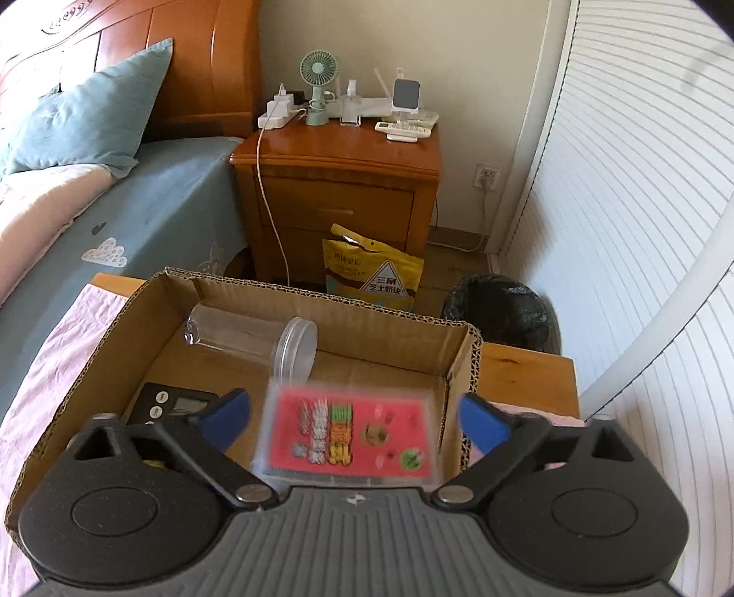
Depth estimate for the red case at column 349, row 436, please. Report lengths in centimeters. 12 centimeters.
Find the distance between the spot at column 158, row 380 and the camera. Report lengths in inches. 10 inches.
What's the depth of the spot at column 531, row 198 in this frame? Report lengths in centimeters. 94 centimeters.
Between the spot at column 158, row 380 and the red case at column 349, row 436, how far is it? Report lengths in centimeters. 20 centimeters.
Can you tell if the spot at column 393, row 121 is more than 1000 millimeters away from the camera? No.
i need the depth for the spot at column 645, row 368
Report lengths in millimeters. 341 millimeters.
